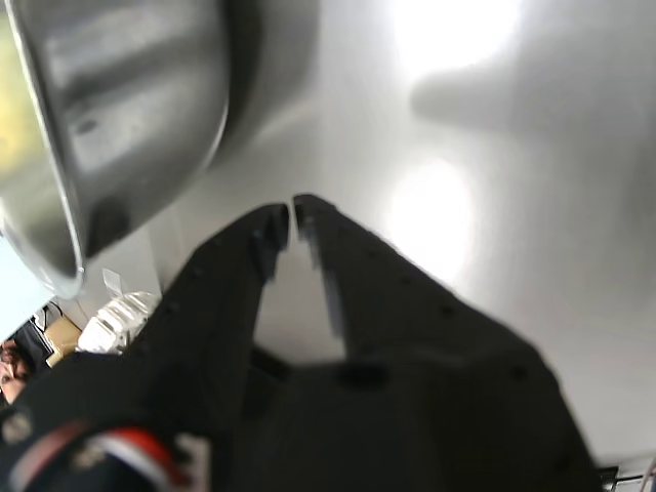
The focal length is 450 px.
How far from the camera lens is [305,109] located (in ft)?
0.587

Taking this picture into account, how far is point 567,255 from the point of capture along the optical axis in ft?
0.489

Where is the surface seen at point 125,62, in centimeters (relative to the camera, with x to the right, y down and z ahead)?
(-6.2, -6.0, 12.0)

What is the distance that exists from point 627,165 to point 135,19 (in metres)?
0.171

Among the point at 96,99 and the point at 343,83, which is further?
the point at 343,83

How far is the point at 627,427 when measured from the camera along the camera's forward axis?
0.171 m

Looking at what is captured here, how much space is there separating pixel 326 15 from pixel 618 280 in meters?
0.153

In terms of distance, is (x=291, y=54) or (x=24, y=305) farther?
(x=24, y=305)

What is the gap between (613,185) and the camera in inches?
4.84

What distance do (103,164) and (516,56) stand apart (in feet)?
0.452

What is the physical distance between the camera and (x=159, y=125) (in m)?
0.145

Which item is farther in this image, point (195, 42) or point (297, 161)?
point (297, 161)

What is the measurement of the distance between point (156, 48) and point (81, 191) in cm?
5.4

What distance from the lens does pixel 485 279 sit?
6.97 inches

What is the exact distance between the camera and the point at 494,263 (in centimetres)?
17.1

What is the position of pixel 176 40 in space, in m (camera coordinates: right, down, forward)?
(-0.050, -0.075, 0.137)

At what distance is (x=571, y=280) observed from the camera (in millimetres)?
153

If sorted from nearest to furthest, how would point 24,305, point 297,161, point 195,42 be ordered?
point 195,42
point 297,161
point 24,305

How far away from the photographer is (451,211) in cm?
16.9

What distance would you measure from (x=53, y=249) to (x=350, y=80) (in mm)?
194

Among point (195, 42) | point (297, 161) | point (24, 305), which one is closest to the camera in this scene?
point (195, 42)

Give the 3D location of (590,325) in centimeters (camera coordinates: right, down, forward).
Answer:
(11.8, 3.3, 15.8)
